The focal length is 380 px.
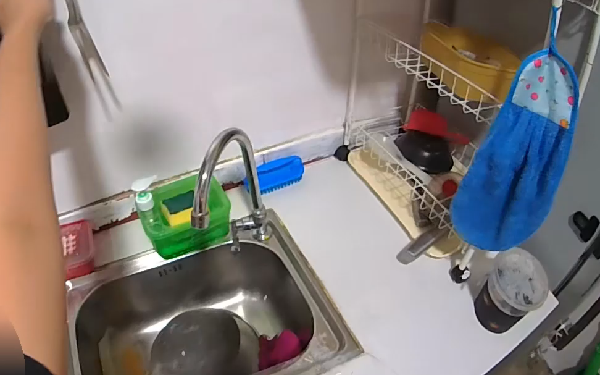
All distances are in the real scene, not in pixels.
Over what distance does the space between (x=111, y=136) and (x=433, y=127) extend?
0.710 meters

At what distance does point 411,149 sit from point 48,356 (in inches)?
30.43

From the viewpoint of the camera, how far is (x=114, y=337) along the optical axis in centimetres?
63.6

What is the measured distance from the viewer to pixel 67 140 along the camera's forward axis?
1.836 ft

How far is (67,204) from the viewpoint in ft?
2.074

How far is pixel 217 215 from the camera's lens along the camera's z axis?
27.14 inches

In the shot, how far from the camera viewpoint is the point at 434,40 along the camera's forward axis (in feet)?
1.974

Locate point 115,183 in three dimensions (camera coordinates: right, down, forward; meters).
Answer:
(-0.351, -0.011, 0.664)

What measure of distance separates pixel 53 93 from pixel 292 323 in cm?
57.5

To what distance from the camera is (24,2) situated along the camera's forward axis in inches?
10.54

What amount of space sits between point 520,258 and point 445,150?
1.019ft

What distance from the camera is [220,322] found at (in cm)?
65.9

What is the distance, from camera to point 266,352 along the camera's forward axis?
27.36 inches

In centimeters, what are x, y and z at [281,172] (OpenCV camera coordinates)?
(-3.9, -3.2, 81.4)

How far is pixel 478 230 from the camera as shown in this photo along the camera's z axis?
54.3 cm

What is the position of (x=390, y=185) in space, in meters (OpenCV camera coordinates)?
(0.204, -0.006, 0.836)

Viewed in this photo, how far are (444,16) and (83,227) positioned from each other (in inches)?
34.88

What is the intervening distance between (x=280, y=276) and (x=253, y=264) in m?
0.065
